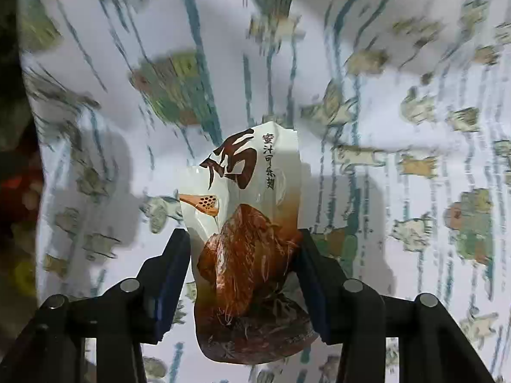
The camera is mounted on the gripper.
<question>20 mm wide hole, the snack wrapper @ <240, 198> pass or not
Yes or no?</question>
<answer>no</answer>
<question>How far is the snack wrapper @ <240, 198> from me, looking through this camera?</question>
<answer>around 10.3 cm</answer>
